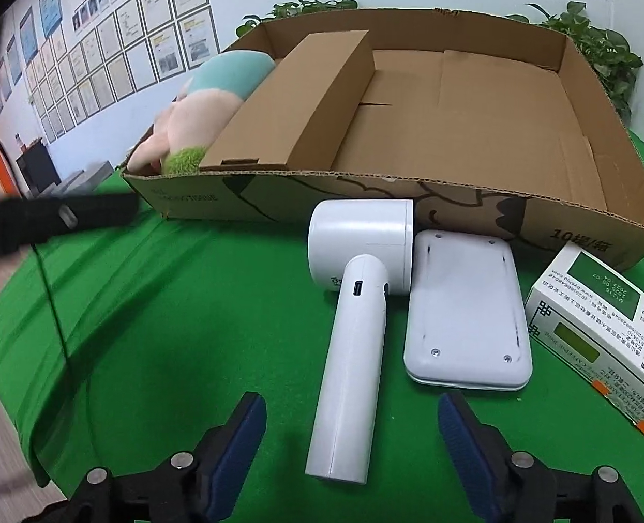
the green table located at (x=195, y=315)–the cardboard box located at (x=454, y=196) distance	17.9 centimeters
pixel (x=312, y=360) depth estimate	16.7 centimeters
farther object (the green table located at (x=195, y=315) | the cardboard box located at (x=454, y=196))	The green table
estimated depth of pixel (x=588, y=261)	14.0 centimeters
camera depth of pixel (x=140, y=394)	16.9 centimeters
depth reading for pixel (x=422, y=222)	19.0 centimeters
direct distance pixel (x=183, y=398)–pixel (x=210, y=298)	7.2 centimeters
